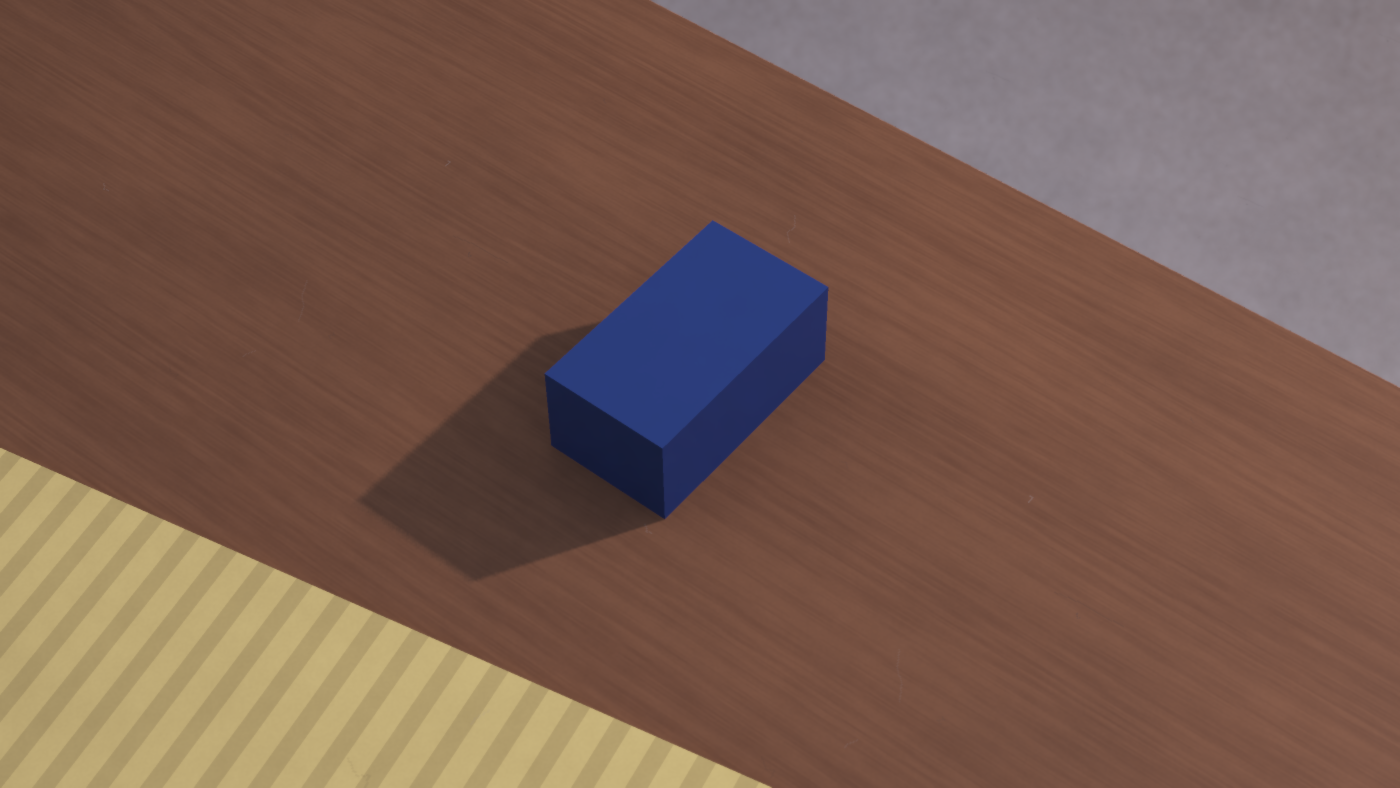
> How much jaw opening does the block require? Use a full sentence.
The block is approximately 4.1 cm in width.
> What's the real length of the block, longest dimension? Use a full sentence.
Tip to tip, the block measures about 6.4 cm.
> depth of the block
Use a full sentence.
From the viewpoint of this photo, the block is 50.8 cm away.
